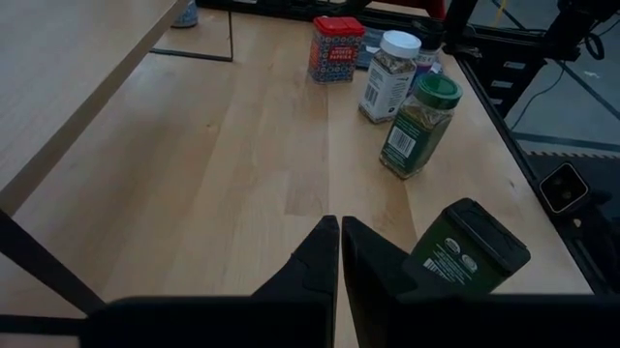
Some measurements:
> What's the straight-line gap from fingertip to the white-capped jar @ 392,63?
Distance is 304 millimetres.
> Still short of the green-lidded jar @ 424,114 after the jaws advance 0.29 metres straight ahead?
No
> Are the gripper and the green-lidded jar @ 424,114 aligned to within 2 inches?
No
